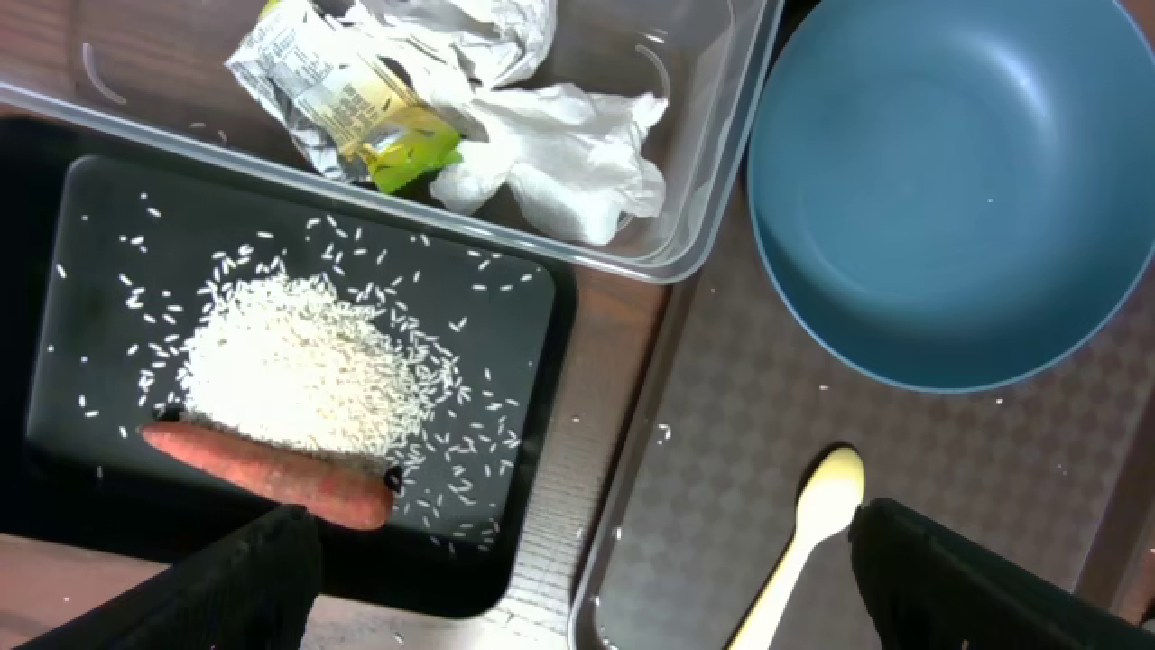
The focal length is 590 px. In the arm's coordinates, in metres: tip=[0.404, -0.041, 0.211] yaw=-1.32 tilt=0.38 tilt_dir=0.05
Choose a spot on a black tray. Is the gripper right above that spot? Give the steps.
Black tray: at (141, 508)
Where the gripper would land: (547, 355)
Gap right in the picture ≈ -0.212 m
Gap up in the picture ≈ -0.082 m
Picture right, in the arm's axes = (cos(yaw), sin(yaw)) = (cos(-1.32), sin(-1.32)) = (0.248, -0.969)
Picture up, in the arm's axes = (-sin(yaw), cos(yaw)) = (0.969, 0.248)
Move = gap right · picture right + gap up · picture up = -0.212 · (0.248, -0.969) + (-0.082) · (0.969, 0.248) = (-0.132, 0.185) m
Target = tip + move = (0.404, -0.041) + (-0.132, 0.185) = (0.272, 0.144) m
Length of the move = √((-0.132)² + 0.185²) = 0.227 m
Lined up (within 0.02 m)? 0.227 ≥ 0.02, so no
